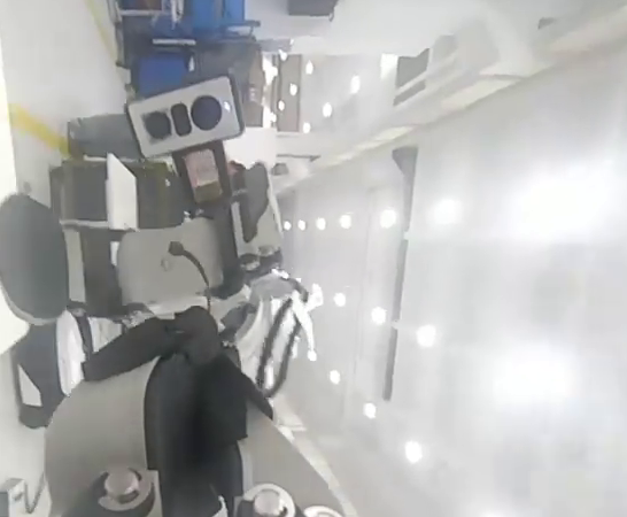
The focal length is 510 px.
What's the distance to the surface at <192, 279> from the camera position? Tell me briefly.

About 26.0 centimetres.

is the surface at <190, 105> behind the surface at <244, 468> depth-wise

yep

How far is the surface at <310, 15> from where the picture was taken? Answer in a sentence.

It's 615.0 centimetres away.

From where this photo was taken, how far away is the surface at <356, 37>? Tell me briefly.

Estimated at 628.7 centimetres.

Find the depth of the surface at <182, 456>. Answer in a sentence.

That's 10.8 centimetres.

